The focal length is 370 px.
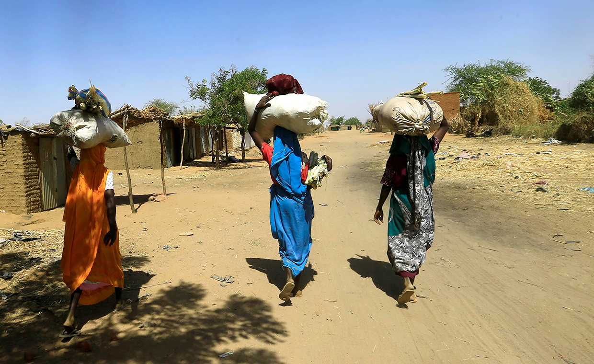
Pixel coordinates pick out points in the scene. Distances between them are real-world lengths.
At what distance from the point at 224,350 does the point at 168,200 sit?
6.82 meters

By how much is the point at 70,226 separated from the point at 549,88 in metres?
33.4

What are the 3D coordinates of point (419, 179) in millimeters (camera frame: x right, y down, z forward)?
(1197, -21, 3576)

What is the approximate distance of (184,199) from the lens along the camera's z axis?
29.8 feet

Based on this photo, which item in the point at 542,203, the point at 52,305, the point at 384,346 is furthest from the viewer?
the point at 542,203

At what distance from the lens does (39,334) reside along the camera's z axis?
297 centimetres

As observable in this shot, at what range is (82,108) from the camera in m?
3.19

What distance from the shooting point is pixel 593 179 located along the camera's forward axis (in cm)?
778

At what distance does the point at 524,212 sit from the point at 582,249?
1.84 m

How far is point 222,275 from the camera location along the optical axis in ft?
14.3

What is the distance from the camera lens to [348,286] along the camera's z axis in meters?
4.08

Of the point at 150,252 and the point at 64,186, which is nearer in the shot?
the point at 150,252

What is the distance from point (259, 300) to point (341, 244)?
2113 millimetres

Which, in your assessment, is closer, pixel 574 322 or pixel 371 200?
pixel 574 322

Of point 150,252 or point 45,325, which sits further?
point 150,252

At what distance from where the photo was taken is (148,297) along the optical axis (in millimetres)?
3721

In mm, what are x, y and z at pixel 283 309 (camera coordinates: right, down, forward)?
(-129, 1242, 3572)

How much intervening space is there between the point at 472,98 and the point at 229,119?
18.2 metres

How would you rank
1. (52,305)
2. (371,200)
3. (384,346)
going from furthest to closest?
(371,200) → (52,305) → (384,346)

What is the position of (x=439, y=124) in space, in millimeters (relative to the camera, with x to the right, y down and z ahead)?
(1443, -578, 3691)

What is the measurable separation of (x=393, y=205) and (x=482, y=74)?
102ft

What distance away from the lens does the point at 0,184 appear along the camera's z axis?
7.44 meters

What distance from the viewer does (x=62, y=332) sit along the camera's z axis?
304 centimetres
